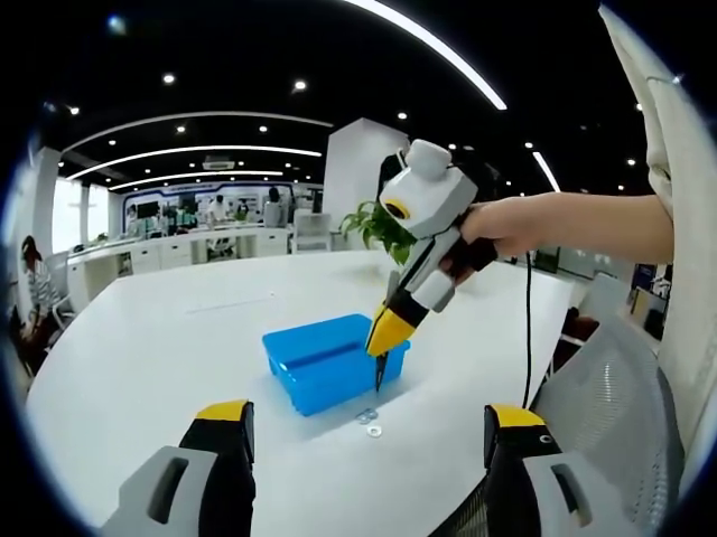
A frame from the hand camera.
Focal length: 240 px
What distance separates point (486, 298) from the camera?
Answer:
69.6 cm
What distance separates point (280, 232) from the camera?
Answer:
257.7 cm
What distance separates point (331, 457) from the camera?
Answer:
18.3 cm
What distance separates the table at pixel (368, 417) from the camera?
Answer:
23.9 cm
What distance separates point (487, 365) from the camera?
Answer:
34.9 cm
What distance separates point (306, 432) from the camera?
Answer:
20.9 cm
